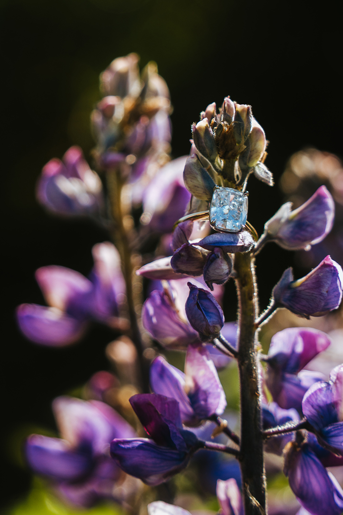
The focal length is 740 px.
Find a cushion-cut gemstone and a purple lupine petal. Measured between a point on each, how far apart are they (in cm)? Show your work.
Cushion-cut gemstone: at (228, 210), depth ≈ 14.5 cm
Purple lupine petal: at (147, 459), depth ≈ 15.4 cm
Gap across the image ≈ 5.3 cm
Depth gap = 15.4 − 14.5 = 0.9 cm
Distance = √(gap across the image² + depth gap²) = √(5.3² + 0.9²) = 5.4 cm
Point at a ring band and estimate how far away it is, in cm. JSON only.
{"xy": [206, 217], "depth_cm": 15.3}
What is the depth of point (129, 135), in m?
0.230
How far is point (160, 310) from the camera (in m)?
0.165
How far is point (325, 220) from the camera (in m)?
0.161
